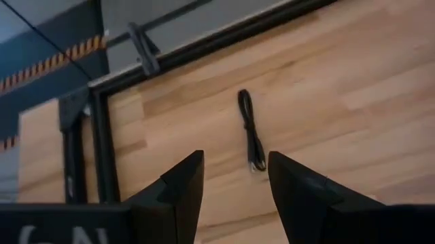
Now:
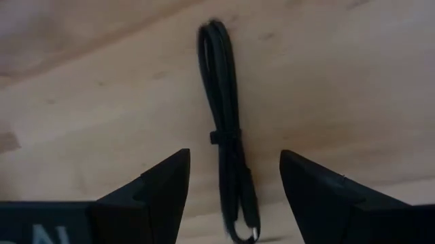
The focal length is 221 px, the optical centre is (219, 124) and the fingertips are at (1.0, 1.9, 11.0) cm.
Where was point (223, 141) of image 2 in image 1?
[248, 129]
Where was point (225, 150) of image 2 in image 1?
[249, 131]
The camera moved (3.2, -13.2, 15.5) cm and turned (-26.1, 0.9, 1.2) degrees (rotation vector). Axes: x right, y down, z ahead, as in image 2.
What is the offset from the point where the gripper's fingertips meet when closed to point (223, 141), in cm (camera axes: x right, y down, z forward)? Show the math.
Same point in image 1: (248, 129)
Lens distortion: small
Without the rotation = (248, 129) rotated by (26.1, -0.9, -1.2) degrees = (246, 21)
Shift in y = 21 - 141 = -120 px
Pixels from centre = 21 - 124 = -103 px
Depth = (focal length * move down - pixels from centre * move ahead) / shift = (221 * (-13.2) - (-103) * 15.5) / (-120) = (-2917.2 - (-1596.5)) / (-120) = -1320.7 / (-120) = 11.0 cm
Right of the camera = (x - centre x) * depth / focal length = (223 - 219) * 11.0 / 221 = 0.2 cm
Down from the camera = (y - centre y) * depth / focal length = (141 - 124) * 11.0 / 221 = 0.8 cm
Offset = (right, down, depth) - fingertips = (0.2, 0.8, 11.0) - (1.0, 1.9, 11.0) = (-0.8, -1.1, 0.0) cm
If I closed now, would that point be between the fingertips? yes
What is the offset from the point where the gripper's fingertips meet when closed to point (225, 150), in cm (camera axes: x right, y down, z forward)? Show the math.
Same point in image 1: (249, 131)
Lens distortion: small
Without the rotation = (249, 131) rotated by (26.1, -0.9, -1.2) degrees = (247, 24)
Shift in y = 24 - 150 = -126 px
Pixels from centre = 24 - 124 = -100 px
Depth = (focal length * move down - pixels from centre * move ahead) / shift = (221 * (-13.2) - (-100) * 15.5) / (-126) = (-2917.2 - (-1550)) / (-126) = -1367.2 / (-126) = 10.9 cm
Right of the camera = (x - centre x) * depth / focal length = (225 - 219) * 10.9 / 221 = 0.3 cm
Down from the camera = (y - centre y) * depth / focal length = (150 - 124) * 10.9 / 221 = 1.3 cm
Offset = (right, down, depth) - fingertips = (0.3, 1.3, 10.9) - (1.0, 1.9, 11.0) = (-0.7, -0.6, -0.1) cm
If I closed now, would that point be between the fingertips? yes
